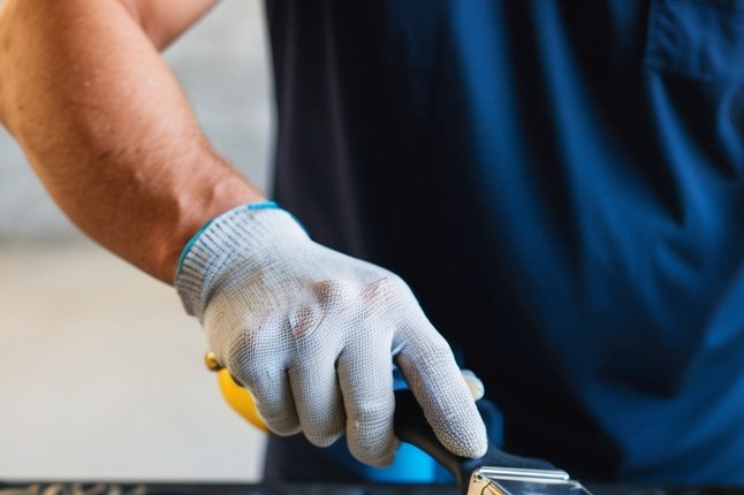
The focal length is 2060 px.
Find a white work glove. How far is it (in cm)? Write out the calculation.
Position in the image: (319, 335)
Edges: (190, 241), (481, 452)
Apparent size = √((481 − 190)² + (452 − 241)²) = 359 px
True size ≈ 17.1 cm
Depth = focal length × true size ÷ apparent size = 2060 × 17.1 ÷ 359 = 98.1 cm
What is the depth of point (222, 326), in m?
0.98
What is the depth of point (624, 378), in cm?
126.7
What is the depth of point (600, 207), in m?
1.20
